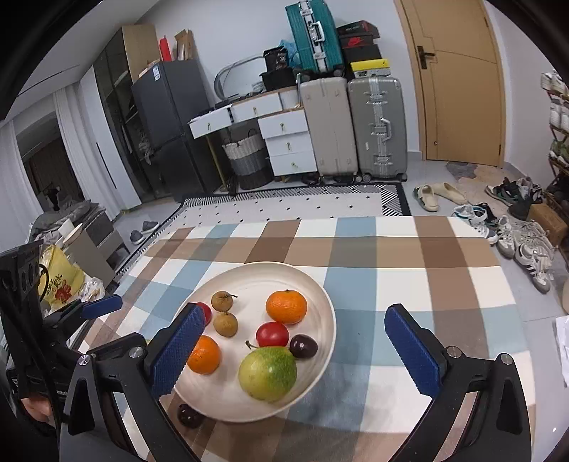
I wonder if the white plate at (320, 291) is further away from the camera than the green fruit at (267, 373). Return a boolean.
True
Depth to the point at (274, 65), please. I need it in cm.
109.8 cm.
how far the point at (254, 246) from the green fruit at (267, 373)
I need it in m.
0.245 m.
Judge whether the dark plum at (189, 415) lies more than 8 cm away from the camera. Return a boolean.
True
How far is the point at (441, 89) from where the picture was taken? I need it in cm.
112.6 cm.
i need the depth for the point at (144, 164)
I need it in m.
1.973 m.
